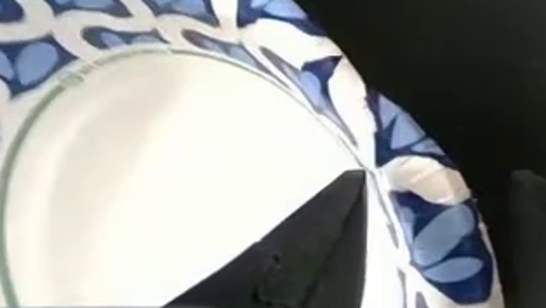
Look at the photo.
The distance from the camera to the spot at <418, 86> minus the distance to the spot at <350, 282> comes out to 8.0 cm.
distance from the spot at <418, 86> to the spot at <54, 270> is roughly 12.4 cm
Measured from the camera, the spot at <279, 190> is 16.7 cm away.
